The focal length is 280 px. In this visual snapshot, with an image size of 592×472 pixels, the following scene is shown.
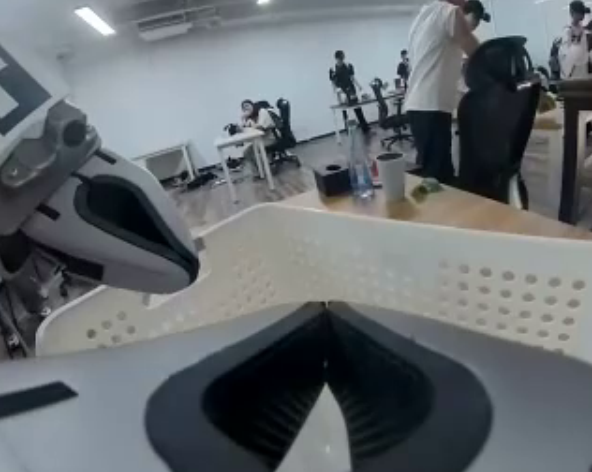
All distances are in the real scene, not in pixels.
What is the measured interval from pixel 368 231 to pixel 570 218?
0.769 meters

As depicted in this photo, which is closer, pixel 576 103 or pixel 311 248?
pixel 311 248

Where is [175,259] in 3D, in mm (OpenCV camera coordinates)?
(-74, 16, 173)

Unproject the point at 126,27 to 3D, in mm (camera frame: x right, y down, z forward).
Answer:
(-3094, -3395, 3727)

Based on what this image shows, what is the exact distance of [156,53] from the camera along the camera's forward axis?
170.33 inches

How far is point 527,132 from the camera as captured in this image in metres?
0.843

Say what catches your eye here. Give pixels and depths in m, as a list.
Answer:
- basket wall [469,272]: 0.188 m

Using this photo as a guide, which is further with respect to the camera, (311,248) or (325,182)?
(325,182)

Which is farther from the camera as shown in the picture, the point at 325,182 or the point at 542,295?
the point at 325,182

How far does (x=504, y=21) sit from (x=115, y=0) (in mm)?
6579

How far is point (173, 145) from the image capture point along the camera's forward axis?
491.4cm

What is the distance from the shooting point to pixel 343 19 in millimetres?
4538

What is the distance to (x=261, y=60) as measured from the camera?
4.664m

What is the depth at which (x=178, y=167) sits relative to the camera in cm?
515.2

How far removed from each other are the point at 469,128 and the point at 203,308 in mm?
843

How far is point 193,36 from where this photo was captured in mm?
4315

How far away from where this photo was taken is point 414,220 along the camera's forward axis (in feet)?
2.055

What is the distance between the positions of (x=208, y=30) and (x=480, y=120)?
5446 mm
